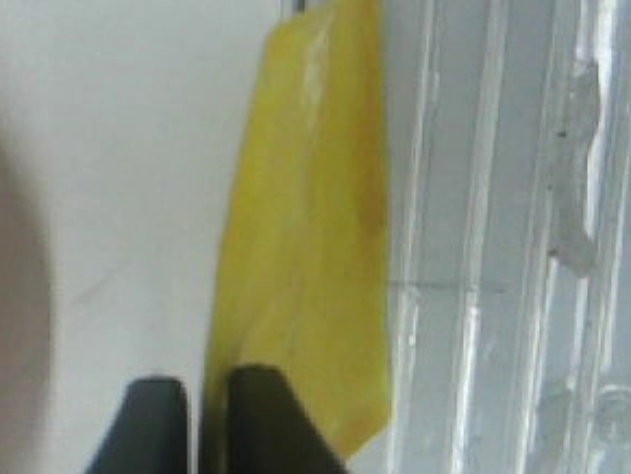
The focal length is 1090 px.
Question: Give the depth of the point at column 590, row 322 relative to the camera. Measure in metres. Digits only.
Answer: 0.207

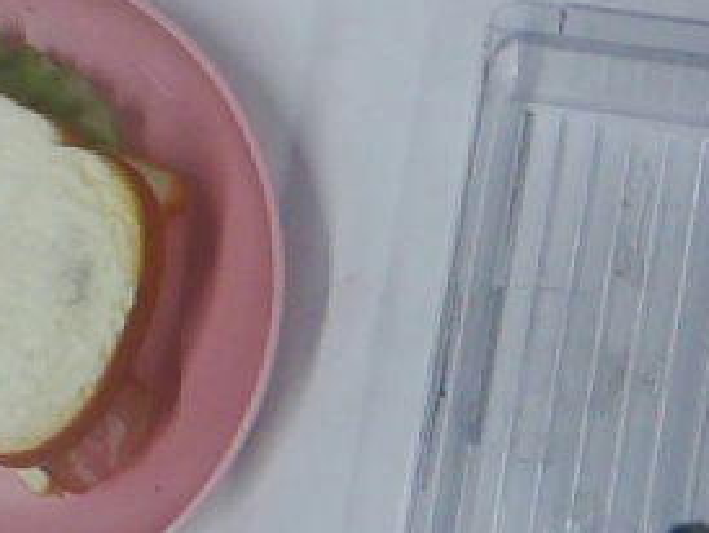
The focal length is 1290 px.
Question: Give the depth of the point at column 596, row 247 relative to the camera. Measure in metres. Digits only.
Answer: 0.413

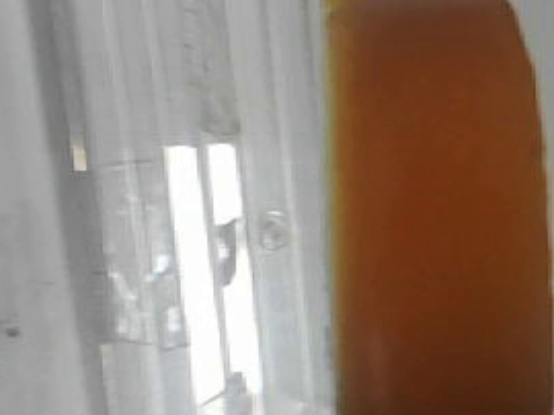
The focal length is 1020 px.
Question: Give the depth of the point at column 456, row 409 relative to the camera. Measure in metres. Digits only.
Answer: 0.085

